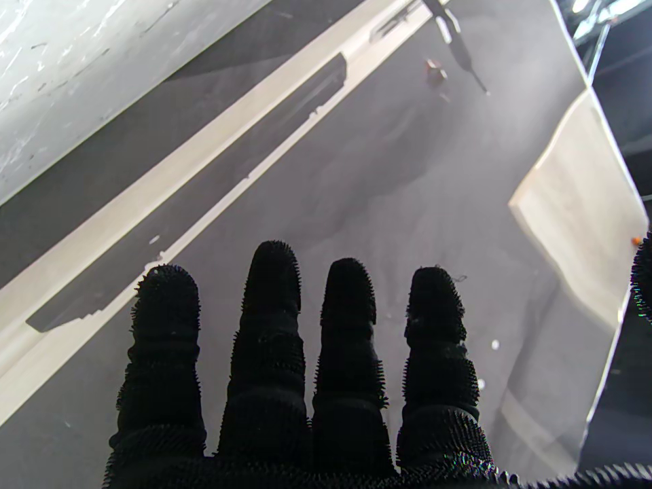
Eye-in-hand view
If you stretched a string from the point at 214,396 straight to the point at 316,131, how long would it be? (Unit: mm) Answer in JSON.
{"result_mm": 423}
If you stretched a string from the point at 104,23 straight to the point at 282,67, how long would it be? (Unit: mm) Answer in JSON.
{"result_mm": 315}
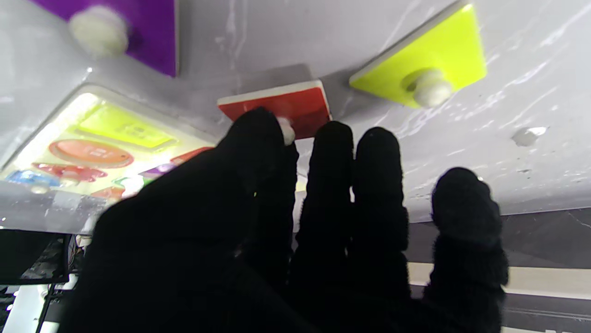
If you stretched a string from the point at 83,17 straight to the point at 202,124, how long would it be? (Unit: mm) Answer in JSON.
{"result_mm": 73}
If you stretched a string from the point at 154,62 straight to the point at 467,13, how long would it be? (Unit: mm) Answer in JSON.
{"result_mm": 106}
